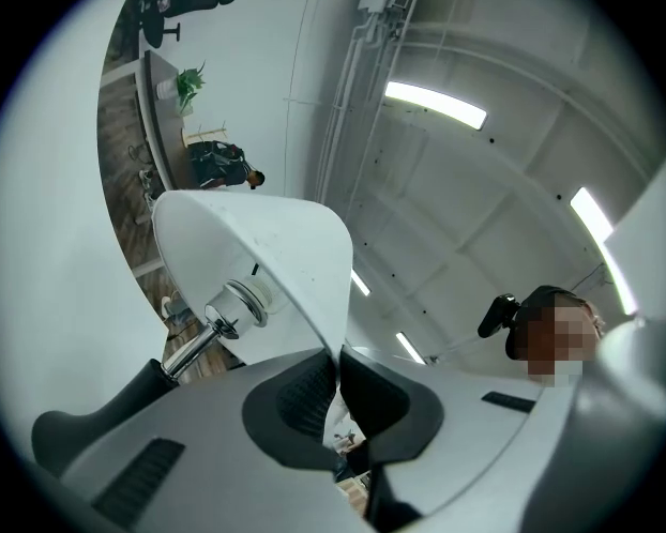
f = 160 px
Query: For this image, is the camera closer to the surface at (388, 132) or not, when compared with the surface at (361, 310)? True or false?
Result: true
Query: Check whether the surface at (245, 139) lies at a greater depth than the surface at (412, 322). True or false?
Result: false
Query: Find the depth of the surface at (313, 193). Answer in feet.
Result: around 12.3 feet
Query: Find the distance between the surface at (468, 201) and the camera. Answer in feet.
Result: around 6.2 feet
